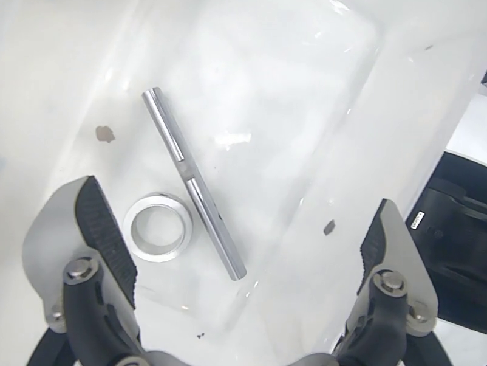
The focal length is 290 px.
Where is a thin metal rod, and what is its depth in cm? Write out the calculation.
Location: (193, 183)
Edges: (150, 89), (239, 279)
Size in the image = sqrt((239 - 150)^2 + (279 - 89)^2) = 210 px
True size: about 15.7 cm
Distance = focal length * true size / size in the image = 290 * 15.7 / 210 = 21.7 cm
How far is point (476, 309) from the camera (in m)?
0.621
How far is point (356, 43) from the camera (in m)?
0.218
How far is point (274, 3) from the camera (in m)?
0.208
